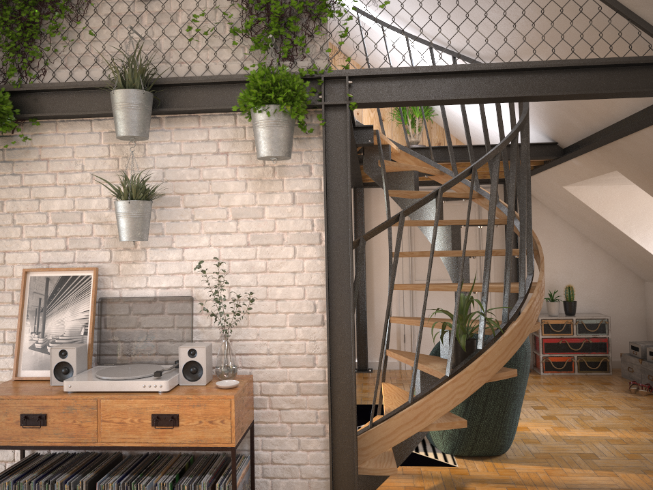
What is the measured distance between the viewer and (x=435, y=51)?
215 inches

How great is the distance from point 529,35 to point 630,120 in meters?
0.87

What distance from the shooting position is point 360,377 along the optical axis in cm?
741

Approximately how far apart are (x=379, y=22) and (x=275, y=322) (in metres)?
3.35

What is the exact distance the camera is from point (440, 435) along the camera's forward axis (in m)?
4.62

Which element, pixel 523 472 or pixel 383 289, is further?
pixel 383 289

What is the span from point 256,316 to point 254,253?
0.33 meters

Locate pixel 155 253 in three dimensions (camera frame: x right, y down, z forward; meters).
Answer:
(-0.92, 0.05, 3.24)

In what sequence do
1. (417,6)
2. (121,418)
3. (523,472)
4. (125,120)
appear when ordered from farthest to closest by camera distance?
(417,6)
(523,472)
(125,120)
(121,418)

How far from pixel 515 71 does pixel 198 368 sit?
7.12ft

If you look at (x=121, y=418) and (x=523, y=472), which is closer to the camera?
(x=121, y=418)

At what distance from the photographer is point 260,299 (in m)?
3.20

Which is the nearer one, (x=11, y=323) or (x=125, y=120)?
(x=125, y=120)

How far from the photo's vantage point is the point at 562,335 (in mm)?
7317

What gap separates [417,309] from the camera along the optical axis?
782 cm

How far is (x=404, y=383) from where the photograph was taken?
23.1 ft

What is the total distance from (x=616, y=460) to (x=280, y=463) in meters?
2.74

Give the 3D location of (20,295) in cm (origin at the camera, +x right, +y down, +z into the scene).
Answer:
(-163, 27, 322)

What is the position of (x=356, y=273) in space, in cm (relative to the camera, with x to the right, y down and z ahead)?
(16, 16, 333)

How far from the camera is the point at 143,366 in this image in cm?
311

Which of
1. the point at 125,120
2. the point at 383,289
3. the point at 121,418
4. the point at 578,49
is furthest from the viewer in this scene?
the point at 383,289

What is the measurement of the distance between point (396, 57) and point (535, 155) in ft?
6.33

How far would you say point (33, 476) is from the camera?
9.52 feet
